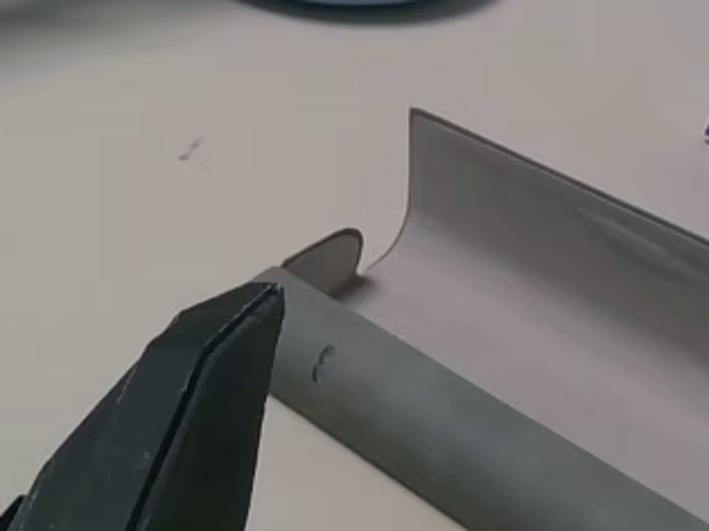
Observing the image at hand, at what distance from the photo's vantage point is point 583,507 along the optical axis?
20.1cm

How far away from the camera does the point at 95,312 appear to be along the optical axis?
273mm

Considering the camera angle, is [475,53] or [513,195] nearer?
[513,195]

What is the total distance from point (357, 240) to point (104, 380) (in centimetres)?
8.5

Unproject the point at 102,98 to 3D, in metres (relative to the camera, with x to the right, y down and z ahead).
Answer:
(-0.103, -0.069, 0.374)

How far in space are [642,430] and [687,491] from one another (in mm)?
22

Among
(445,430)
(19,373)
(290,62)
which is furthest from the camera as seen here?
(290,62)

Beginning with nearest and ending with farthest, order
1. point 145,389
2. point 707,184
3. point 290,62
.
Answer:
point 145,389
point 707,184
point 290,62

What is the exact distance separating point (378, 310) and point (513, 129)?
136 millimetres

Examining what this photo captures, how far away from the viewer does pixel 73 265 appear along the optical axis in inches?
11.40

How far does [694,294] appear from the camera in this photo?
0.246 m

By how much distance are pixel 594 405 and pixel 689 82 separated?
0.775 ft

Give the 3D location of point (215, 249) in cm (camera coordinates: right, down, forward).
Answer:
(-4.6, -0.5, 30.0)

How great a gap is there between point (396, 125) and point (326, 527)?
0.655ft

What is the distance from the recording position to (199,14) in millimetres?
447

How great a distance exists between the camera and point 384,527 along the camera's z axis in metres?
0.219

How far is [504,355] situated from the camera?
0.876 feet

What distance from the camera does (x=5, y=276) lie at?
284 mm

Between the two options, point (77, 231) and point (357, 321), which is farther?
point (77, 231)

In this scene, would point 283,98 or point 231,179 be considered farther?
point 283,98

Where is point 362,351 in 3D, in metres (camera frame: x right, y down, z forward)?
(0.002, 0.022, 0.233)

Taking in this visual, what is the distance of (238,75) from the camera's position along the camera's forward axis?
39.7cm

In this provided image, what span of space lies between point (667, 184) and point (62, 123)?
9.53 inches
